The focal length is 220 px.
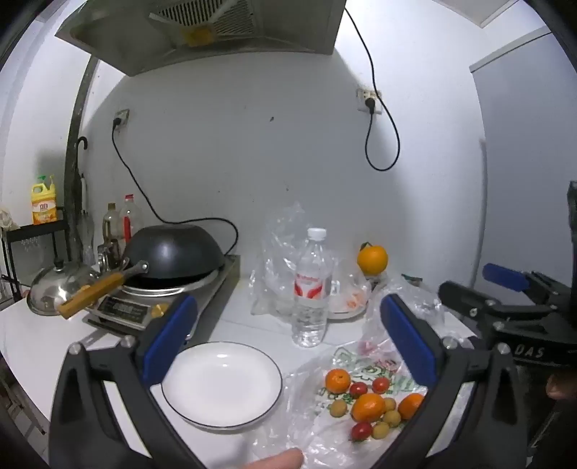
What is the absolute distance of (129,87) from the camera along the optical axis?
636 mm

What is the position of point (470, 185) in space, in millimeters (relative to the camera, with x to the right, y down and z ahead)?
(749, -195, 658)

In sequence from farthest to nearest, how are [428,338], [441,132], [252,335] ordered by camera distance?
1. [441,132]
2. [252,335]
3. [428,338]

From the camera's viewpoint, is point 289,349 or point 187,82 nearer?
point 289,349

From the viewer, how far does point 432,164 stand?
2.157 feet

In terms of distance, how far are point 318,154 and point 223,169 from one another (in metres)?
0.316

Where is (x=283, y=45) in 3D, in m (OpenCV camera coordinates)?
(-0.013, -0.667, 0.575)

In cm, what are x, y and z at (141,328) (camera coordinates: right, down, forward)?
(-25.0, 16.5, 29.6)

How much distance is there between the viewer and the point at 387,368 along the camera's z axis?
0.978ft

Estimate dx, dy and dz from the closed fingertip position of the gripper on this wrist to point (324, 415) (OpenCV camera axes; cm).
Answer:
(5.1, 21.4, 9.3)

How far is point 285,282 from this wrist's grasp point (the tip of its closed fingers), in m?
0.325

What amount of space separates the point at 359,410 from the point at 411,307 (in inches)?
7.70

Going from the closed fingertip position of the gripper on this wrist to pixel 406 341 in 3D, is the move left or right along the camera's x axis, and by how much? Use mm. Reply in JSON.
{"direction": "right", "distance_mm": 54}

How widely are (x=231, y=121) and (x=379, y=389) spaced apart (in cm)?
80.5

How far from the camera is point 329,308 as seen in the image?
46.0cm

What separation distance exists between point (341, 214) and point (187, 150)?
57.2 centimetres

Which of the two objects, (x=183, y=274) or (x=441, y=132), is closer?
(x=183, y=274)

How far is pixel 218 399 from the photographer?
237 millimetres

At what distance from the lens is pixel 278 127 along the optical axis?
662 mm

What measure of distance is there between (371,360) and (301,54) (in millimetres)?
918

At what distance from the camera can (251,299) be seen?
1.609 feet

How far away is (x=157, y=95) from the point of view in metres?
0.646

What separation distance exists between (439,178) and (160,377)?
2.956 ft

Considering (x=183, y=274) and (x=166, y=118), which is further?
(x=166, y=118)

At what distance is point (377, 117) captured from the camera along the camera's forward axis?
0.642 m

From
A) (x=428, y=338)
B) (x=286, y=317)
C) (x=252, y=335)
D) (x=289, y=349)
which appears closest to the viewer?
(x=428, y=338)

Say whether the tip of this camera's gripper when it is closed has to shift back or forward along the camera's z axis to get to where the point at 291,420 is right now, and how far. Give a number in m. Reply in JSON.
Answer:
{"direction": "forward", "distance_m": 0.063}
